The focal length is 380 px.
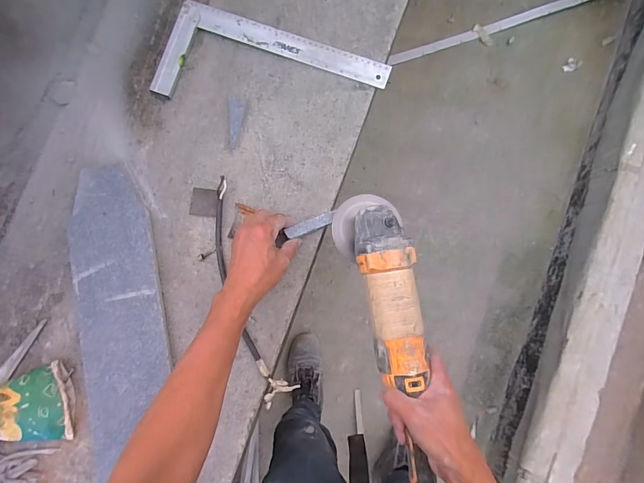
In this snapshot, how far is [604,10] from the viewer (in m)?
1.538

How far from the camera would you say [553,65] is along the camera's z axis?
1.493 meters

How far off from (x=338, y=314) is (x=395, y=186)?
0.493m

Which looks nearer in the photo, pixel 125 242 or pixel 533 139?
pixel 125 242

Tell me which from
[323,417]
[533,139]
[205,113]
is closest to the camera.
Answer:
[205,113]

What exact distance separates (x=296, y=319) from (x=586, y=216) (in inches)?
38.51

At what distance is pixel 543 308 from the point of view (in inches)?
52.21

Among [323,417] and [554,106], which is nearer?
[323,417]

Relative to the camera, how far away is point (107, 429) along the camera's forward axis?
0.520 metres

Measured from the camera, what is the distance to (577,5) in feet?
5.052

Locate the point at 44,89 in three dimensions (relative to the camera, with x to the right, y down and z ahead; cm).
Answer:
(-42.7, -23.4, 53.7)

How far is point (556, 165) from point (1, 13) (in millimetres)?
1586

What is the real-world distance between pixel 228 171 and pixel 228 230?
97 millimetres

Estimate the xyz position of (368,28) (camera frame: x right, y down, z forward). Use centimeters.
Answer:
(7.3, -34.8, 63.1)

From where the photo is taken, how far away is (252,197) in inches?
23.50

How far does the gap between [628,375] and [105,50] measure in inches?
71.21

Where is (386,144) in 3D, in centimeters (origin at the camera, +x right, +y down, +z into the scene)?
(22.6, -35.1, 140.2)

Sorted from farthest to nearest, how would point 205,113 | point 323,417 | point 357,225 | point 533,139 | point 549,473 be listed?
point 533,139 > point 323,417 > point 549,473 > point 205,113 > point 357,225

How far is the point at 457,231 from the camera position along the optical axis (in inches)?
55.62

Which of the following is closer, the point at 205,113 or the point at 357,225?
the point at 357,225

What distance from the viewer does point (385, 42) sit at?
2.070 feet

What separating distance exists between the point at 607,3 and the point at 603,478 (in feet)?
5.597

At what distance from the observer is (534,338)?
1.309 metres
